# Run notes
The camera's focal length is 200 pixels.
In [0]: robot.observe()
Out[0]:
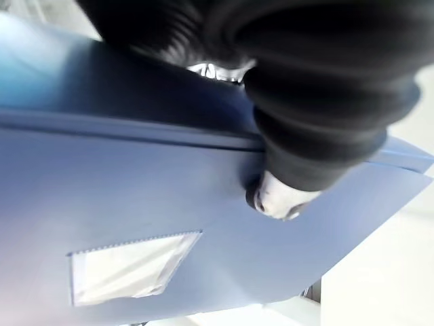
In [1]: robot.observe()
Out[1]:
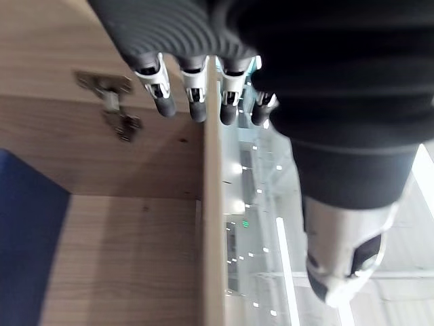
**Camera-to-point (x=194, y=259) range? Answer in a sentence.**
The camera sees point (x=194, y=259) at a depth of 406 mm.

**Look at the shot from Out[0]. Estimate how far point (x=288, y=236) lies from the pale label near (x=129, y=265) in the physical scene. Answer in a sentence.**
The real-world distance between the pale label near (x=129, y=265) and point (x=288, y=236) is approximately 95 mm.

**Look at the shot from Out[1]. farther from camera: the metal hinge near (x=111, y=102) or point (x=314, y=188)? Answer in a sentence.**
Measured from the camera, the farther of the metal hinge near (x=111, y=102) and point (x=314, y=188) is the metal hinge near (x=111, y=102).

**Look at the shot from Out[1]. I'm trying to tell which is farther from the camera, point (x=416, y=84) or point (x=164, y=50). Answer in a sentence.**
Of point (x=416, y=84) and point (x=164, y=50), the one with the larger depth is point (x=164, y=50).

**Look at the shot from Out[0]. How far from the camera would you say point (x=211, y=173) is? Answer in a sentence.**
In camera coordinates, point (x=211, y=173) has a depth of 76 mm.

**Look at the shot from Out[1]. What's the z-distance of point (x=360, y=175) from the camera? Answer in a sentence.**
Along the camera's viewing axis, point (x=360, y=175) is 65 mm out.

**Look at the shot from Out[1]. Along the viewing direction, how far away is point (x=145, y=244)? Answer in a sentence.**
Point (x=145, y=244) has a depth from the camera of 409 mm.

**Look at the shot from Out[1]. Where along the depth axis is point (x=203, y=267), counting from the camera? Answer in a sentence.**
Point (x=203, y=267) sits 149 mm from the camera.

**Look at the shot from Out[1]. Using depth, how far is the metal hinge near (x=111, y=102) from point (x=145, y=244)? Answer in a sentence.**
The metal hinge near (x=111, y=102) and point (x=145, y=244) are 304 mm apart.

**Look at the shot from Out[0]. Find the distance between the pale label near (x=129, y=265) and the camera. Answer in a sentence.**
The depth of the pale label near (x=129, y=265) is 101 mm.

